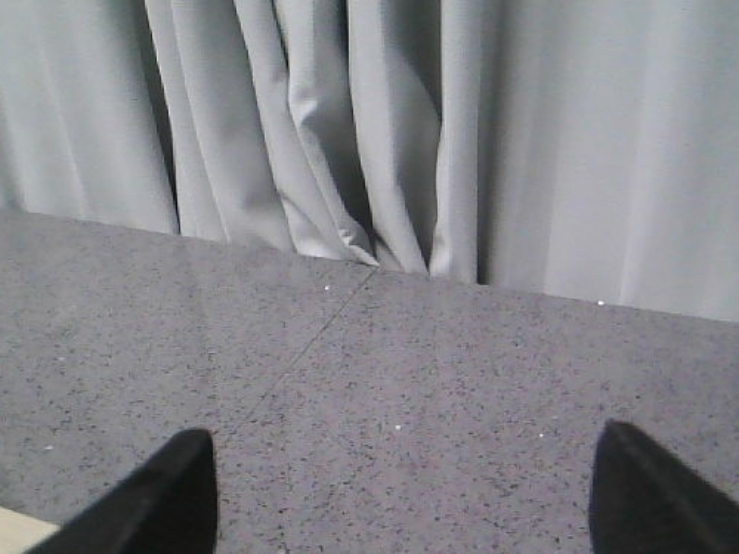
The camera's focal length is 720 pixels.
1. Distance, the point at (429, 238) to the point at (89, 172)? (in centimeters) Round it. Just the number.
33
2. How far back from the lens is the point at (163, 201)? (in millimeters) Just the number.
685
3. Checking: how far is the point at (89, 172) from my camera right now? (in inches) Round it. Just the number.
27
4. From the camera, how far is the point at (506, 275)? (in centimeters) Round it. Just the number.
60
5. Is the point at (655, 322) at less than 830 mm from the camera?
yep
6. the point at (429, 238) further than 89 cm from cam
nope
